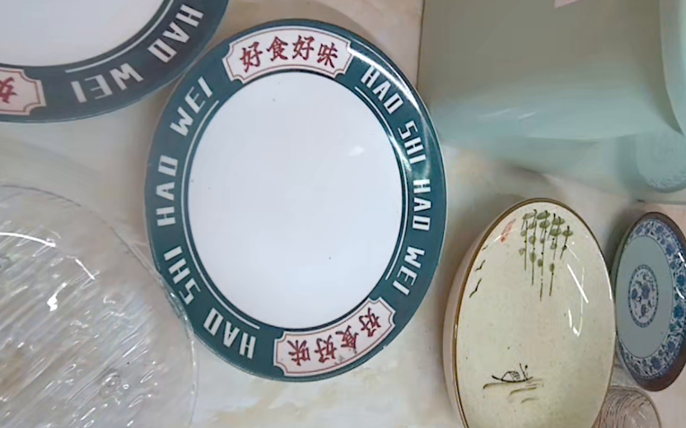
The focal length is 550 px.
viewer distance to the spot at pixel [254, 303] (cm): 29.7
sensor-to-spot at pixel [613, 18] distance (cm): 22.2
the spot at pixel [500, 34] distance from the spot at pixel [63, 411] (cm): 26.9
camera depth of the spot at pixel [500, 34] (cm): 29.3
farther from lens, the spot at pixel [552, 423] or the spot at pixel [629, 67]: spot at pixel [552, 423]
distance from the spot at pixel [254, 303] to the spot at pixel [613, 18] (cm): 21.6
